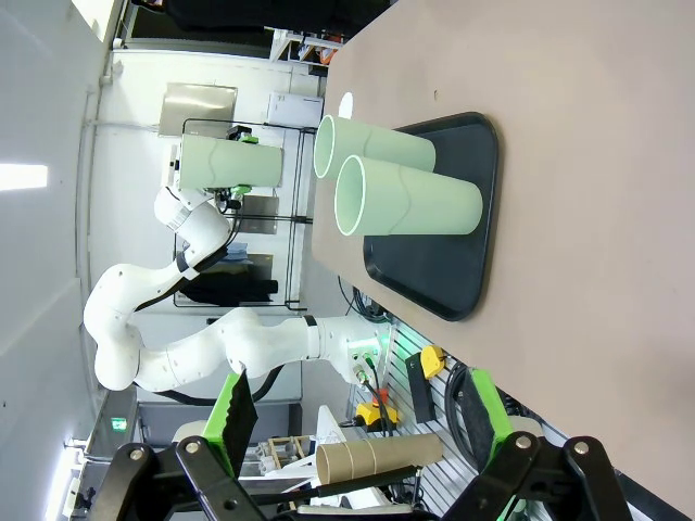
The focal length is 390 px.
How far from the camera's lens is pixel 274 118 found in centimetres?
389.8

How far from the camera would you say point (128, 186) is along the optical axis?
146.42 inches

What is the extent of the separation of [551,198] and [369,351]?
69.6 centimetres

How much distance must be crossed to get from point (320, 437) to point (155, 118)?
3839 millimetres

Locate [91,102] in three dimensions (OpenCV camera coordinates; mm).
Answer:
(-2672, -1765, 3182)

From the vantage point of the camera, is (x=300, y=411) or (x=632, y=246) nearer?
(x=632, y=246)

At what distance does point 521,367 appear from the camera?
0.379m

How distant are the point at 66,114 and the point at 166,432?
388.1cm

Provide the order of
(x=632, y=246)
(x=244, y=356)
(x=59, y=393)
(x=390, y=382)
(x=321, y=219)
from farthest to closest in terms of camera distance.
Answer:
(x=59, y=393)
(x=321, y=219)
(x=390, y=382)
(x=244, y=356)
(x=632, y=246)

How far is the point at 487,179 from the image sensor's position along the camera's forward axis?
1.422 feet

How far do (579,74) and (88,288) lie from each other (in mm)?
4630

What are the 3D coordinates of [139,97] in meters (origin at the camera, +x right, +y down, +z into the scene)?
(-2.287, -1.912, 3.556)

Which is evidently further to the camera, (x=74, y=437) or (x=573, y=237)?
(x=74, y=437)

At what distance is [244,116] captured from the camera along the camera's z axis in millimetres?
3971

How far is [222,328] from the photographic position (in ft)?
2.950

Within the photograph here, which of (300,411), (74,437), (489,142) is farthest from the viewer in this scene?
(300,411)

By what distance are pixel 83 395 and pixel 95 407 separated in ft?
1.504

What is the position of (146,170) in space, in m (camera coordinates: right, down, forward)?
(-2.194, -1.100, 3.751)

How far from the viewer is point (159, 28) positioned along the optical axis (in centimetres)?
347.6

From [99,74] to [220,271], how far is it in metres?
2.640

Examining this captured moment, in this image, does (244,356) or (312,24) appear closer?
(244,356)

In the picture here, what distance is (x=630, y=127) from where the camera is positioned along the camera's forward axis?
0.255 m

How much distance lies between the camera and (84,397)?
3.598 meters
